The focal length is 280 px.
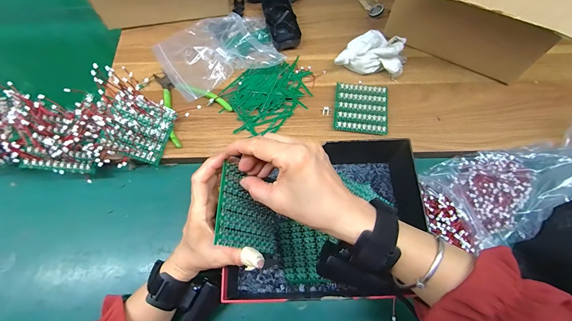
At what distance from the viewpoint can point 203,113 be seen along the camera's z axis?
1.498 feet

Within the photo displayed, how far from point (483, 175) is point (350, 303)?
0.882 ft

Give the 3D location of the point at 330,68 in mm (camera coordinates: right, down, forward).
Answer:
(77, -160, 490)

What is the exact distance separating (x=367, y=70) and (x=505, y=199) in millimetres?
278

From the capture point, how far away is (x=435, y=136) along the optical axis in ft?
1.439

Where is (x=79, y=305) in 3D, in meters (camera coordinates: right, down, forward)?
(-0.277, 0.195, 0.377)

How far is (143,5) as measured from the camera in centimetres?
49.1

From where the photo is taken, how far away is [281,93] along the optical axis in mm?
458

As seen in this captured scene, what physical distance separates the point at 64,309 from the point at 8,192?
21.2 cm

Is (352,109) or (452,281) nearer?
(452,281)

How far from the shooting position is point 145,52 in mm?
508

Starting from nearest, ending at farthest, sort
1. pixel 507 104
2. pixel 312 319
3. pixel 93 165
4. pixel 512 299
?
pixel 512 299 < pixel 312 319 < pixel 93 165 < pixel 507 104

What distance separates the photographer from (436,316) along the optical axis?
0.788ft

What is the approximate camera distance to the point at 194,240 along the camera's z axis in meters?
0.296

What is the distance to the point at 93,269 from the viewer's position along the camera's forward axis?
1.299 ft

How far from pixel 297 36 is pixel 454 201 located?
1.205 ft

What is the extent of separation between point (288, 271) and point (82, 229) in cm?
31.3

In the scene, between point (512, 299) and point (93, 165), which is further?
point (93, 165)

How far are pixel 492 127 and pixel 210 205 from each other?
0.442m

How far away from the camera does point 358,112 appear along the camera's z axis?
0.442 meters

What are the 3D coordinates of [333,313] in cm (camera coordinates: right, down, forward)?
(6.1, 20.0, 36.7)

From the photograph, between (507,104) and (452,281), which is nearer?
(452,281)

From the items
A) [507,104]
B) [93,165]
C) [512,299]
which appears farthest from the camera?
[507,104]
